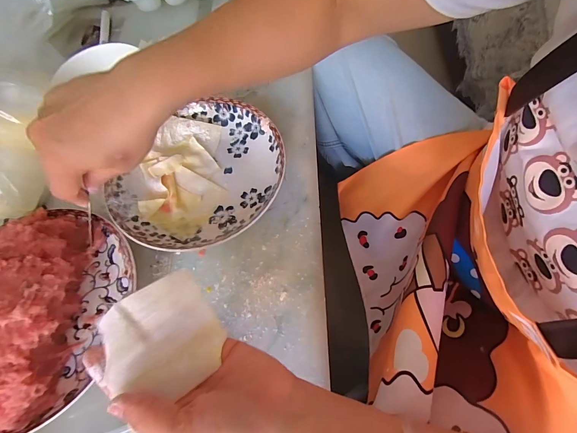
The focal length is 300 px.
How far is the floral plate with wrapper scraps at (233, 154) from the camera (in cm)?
35.1
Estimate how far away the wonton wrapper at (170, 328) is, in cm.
22.0
